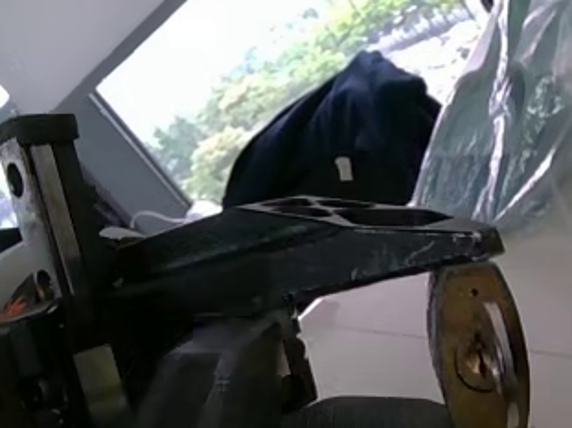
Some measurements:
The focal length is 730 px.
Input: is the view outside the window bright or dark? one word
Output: bright
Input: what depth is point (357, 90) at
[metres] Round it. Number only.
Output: 1.00
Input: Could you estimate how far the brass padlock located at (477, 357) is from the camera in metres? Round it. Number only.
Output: 0.10
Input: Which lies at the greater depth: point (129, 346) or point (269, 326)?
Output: point (129, 346)
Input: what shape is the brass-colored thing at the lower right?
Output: it's a tall, rounded shape, kind of like an elongated oval.
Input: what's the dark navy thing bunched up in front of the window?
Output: it looks like a piece of dark fabric or clothing.
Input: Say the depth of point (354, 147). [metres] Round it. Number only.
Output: 1.01
